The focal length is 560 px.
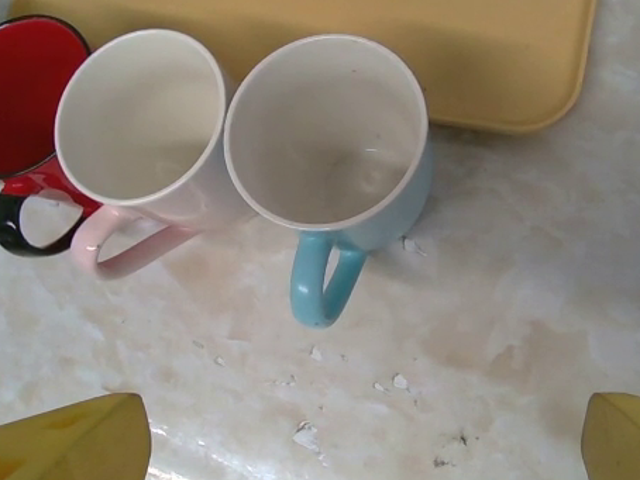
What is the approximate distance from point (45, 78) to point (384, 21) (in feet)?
0.652

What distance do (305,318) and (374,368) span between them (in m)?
0.087

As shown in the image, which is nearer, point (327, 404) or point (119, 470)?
point (119, 470)

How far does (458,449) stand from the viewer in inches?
10.94

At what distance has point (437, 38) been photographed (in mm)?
320

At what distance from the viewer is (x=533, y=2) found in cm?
30.9

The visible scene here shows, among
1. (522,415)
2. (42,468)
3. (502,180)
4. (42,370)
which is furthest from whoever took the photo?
(42,370)

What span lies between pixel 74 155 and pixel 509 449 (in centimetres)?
24.7

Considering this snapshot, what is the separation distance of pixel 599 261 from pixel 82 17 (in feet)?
1.210

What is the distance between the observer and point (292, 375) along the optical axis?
307mm

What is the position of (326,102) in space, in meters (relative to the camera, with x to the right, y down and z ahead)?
(0.003, -0.068, 0.271)

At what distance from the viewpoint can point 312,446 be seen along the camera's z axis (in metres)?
0.297

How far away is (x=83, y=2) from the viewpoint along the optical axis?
1.283ft

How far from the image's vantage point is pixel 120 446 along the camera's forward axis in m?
0.088

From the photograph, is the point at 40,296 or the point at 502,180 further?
the point at 40,296

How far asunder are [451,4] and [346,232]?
0.187 meters

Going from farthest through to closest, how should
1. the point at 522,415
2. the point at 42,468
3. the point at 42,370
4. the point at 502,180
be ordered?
the point at 42,370 > the point at 502,180 > the point at 522,415 > the point at 42,468

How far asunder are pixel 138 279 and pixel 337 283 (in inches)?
5.96

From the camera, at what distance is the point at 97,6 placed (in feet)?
1.272

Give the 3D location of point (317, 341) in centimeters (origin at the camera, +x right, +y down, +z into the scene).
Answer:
(-0.1, 5.5, 30.7)

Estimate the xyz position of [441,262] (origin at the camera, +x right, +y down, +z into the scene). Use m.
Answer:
(0.066, 0.012, 0.298)

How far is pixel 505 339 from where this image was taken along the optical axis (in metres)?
0.282

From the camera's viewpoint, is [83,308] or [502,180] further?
[83,308]
